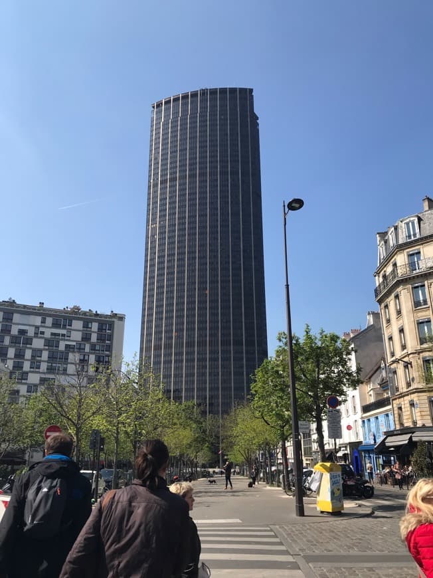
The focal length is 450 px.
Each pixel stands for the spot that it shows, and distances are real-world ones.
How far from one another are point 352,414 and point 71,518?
5045 centimetres

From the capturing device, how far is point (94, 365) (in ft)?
105

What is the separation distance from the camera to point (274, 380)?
23.8m

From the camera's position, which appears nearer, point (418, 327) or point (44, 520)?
point (44, 520)

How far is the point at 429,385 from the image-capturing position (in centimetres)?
2972

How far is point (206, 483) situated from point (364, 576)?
4927 cm

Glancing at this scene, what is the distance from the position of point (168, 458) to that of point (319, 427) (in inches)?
774

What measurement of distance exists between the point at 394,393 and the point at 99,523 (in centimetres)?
3793

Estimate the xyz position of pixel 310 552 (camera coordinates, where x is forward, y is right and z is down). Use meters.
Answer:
(9.04, 1.89, 5.31)

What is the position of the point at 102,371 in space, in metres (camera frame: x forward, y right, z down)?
(37.97, -9.64, 6.95)

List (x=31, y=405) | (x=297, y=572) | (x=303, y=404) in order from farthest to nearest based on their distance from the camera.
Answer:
1. (x=31, y=405)
2. (x=303, y=404)
3. (x=297, y=572)

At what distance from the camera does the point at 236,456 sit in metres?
65.4

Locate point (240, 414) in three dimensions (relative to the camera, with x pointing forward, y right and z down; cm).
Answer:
(5516, 298, 1540)

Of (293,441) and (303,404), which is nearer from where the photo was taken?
(293,441)

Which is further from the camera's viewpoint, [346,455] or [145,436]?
[346,455]

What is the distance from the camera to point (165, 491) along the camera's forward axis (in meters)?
2.87

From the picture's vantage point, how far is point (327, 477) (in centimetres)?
1528

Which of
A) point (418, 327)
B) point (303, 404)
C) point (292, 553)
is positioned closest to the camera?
point (292, 553)

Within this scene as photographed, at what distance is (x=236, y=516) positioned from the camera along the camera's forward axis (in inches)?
608

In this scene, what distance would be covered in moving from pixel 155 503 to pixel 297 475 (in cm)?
1377

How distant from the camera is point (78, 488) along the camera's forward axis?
3.64 meters

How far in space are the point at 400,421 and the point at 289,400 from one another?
17152 millimetres

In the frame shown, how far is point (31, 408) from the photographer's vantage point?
4825 cm
